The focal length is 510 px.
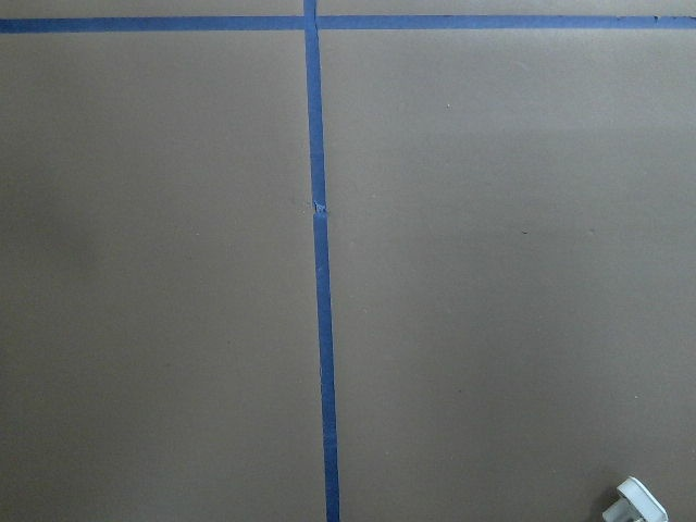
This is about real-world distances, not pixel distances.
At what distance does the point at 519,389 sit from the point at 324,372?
0.146 meters

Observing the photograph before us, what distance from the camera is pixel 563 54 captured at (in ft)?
1.239

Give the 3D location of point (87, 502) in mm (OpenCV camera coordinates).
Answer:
(-182, 167, 352)

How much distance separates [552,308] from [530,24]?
0.212 meters

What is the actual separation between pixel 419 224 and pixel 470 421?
5.93 inches

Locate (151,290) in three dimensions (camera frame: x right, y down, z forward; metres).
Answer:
(-0.138, 0.019, 0.355)

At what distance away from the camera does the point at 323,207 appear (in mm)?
364

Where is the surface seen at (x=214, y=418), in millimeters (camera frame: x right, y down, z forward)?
(-95, 109, 359)

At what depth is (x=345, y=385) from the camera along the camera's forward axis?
0.367 meters

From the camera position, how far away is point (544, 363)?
37.9 centimetres

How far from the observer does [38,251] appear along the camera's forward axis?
0.348 meters

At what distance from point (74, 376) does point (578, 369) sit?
1.196 ft

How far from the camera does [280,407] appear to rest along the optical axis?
363 millimetres

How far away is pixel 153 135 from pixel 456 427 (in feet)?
0.993

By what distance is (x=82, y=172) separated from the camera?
0.350 metres

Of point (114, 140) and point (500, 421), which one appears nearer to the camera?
point (114, 140)

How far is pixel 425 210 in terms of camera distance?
37.1 cm

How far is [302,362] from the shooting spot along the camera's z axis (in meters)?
0.364

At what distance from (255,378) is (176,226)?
0.398 feet
